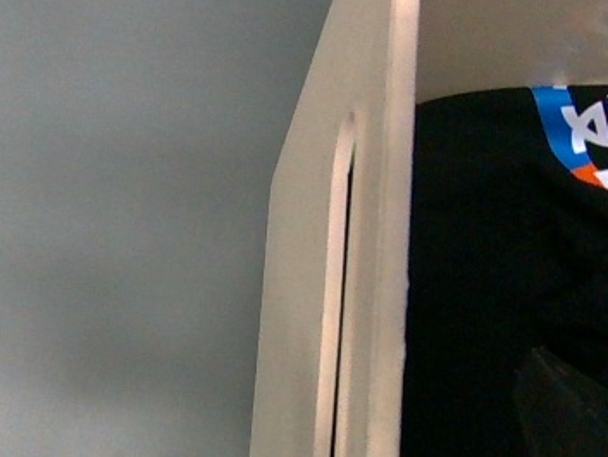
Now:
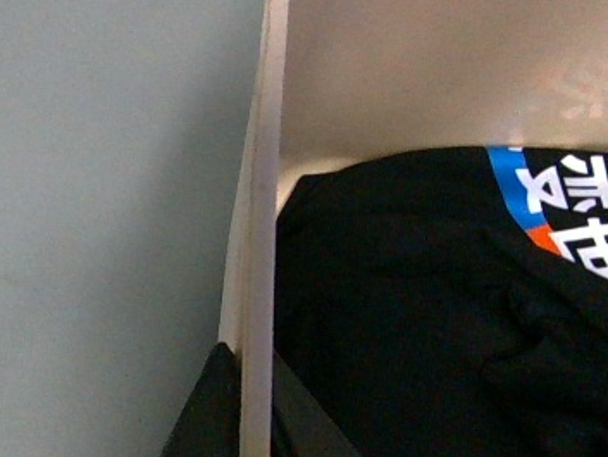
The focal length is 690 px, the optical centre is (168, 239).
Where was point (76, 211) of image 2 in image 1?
[107, 123]
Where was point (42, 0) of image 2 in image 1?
out of view
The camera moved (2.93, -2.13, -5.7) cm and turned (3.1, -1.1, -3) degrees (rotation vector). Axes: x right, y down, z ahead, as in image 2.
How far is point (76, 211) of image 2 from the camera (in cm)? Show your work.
Match in image 1: (107, 123)
Lens distortion: small
Corrected for the turn = (107, 123) rotated by (-3.1, 1.1, 3) degrees = (126, 159)
Disparity in y = 159 − 211 = -52 px
Pixels from centre = 159 − 239 = -80 px
Depth = (focal length × move down − pixels from centre × move ahead) ÷ disparity = (690 × (-2.13) − (-80) × (-5.7)) ÷ (-52) = (-1469.7 − 456) ÷ (-52) = -1925.7 ÷ (-52) = 37.0 cm
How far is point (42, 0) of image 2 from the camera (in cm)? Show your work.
Match in image 1: out of view, so can't triangulate
Depth ≈ 40.1 cm
